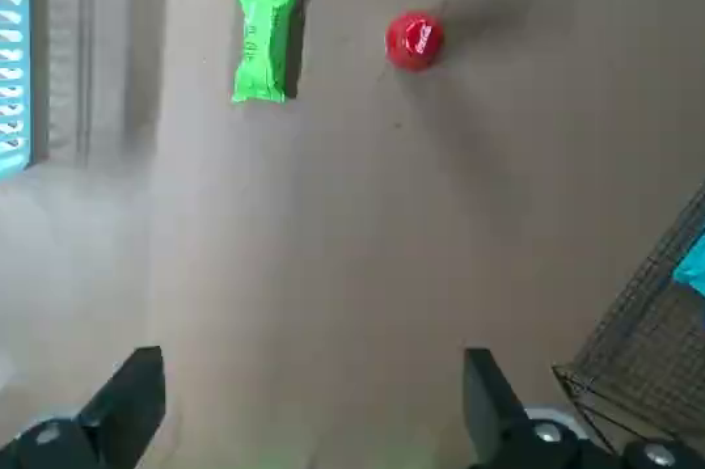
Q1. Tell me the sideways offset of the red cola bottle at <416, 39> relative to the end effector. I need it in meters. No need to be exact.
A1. right by 0.06

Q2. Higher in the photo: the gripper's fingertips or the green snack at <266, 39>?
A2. The green snack at <266, 39>.

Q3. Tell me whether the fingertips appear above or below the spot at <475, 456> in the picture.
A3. Above.

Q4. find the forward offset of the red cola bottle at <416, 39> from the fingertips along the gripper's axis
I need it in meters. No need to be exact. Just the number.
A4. 0.22

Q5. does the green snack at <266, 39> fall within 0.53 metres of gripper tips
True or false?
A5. True.

